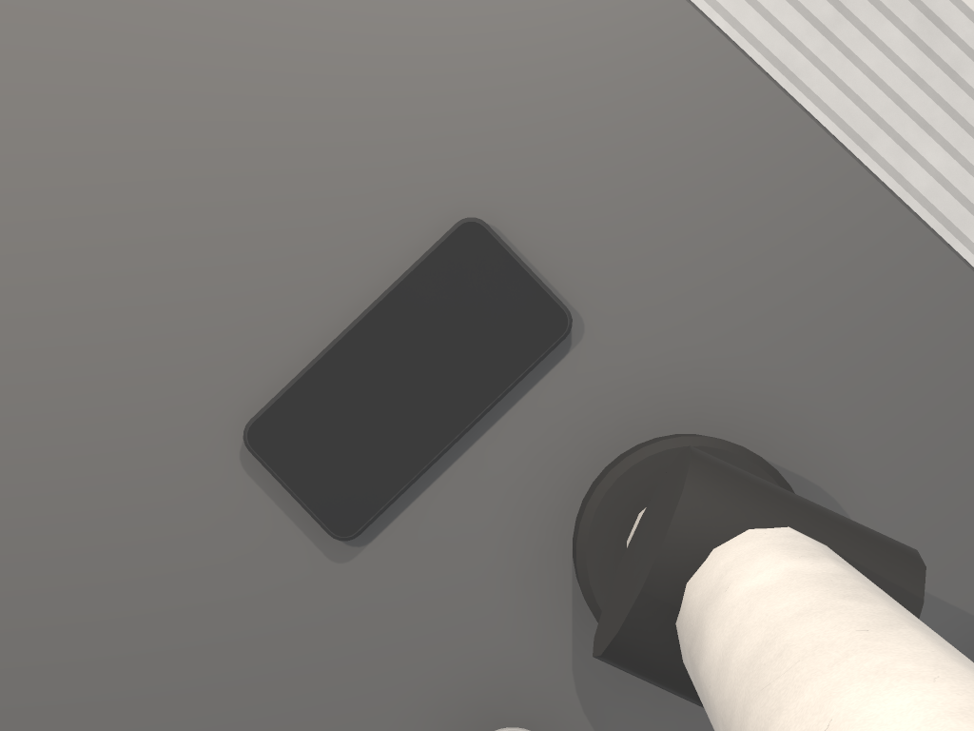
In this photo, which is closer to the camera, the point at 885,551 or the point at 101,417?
the point at 885,551

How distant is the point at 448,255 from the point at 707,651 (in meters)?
0.311

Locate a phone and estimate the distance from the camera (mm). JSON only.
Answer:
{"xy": [407, 379], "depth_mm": 696}

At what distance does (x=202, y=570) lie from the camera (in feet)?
2.305

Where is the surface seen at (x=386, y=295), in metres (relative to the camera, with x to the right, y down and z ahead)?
(-0.043, -0.030, 0.696)

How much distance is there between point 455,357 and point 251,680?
16.7 cm

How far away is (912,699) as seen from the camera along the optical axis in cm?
28.4

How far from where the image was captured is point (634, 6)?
0.706 m

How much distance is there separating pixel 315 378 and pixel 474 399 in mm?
69

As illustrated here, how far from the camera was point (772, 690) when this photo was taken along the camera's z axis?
1.110 ft

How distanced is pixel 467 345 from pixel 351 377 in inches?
2.05

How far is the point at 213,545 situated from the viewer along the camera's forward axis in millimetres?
703

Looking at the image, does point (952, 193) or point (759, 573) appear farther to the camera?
point (952, 193)

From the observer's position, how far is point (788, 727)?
313 millimetres

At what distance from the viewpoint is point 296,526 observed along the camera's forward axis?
27.67 inches

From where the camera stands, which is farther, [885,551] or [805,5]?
[805,5]

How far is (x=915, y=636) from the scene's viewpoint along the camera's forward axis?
33.5 centimetres

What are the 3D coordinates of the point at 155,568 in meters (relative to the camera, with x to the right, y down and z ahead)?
(-0.145, 0.089, 0.703)
